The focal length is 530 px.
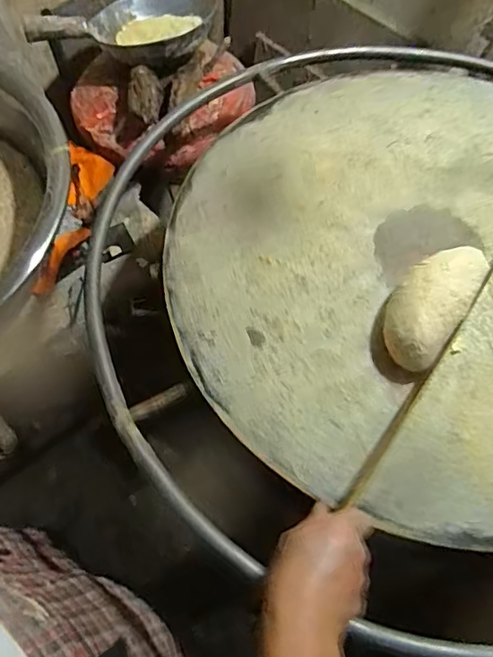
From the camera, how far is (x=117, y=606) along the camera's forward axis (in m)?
0.60

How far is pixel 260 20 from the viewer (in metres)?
1.25

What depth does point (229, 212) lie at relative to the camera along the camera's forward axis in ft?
2.16

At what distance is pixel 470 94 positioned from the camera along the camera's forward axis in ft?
2.52

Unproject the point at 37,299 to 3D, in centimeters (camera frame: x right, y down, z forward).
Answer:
(-32.4, -4.4, 82.1)

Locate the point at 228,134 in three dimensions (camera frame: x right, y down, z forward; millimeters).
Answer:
(-25, -262, 726)

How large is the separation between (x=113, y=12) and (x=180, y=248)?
0.64m

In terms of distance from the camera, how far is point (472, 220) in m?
0.66

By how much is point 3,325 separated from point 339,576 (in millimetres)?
617

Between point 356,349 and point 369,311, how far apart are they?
0.164 ft

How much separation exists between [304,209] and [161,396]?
0.941ft

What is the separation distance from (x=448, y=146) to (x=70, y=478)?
3.691 feet

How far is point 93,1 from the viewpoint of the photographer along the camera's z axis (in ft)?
3.55

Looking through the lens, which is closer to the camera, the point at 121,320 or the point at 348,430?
the point at 348,430

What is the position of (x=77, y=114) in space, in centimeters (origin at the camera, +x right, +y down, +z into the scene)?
(-30.1, -38.1, 95.0)

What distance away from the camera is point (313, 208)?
660 mm

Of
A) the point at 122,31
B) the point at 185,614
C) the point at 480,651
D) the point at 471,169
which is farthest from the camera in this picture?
the point at 185,614

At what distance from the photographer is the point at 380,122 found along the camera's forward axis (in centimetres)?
73.3

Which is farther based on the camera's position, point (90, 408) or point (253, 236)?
point (90, 408)

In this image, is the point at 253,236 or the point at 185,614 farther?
the point at 185,614

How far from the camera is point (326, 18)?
115.7cm

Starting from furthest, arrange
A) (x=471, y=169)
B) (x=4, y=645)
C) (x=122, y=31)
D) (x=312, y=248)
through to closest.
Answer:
(x=122, y=31) → (x=471, y=169) → (x=312, y=248) → (x=4, y=645)

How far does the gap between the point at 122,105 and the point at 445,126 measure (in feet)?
1.76
